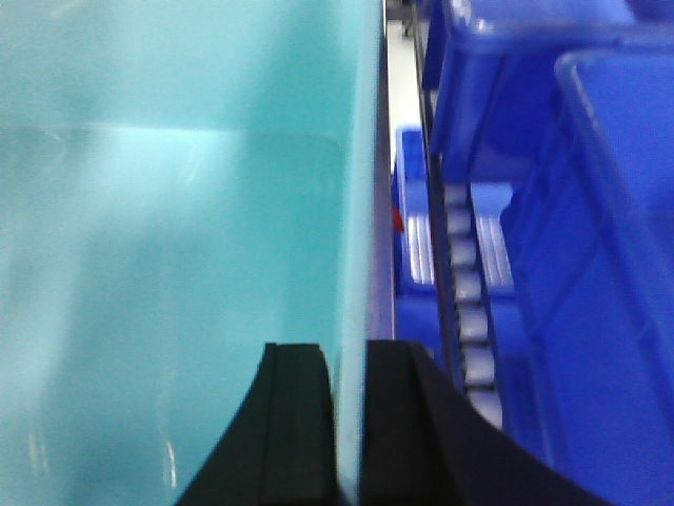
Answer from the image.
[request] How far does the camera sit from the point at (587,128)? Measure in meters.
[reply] 0.312
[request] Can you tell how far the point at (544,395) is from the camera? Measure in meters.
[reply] 0.379
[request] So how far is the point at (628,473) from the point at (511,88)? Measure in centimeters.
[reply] 28.0
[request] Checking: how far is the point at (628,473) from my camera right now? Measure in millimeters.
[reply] 273
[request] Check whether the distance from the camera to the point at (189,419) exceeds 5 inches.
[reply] Yes
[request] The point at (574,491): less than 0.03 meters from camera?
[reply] No
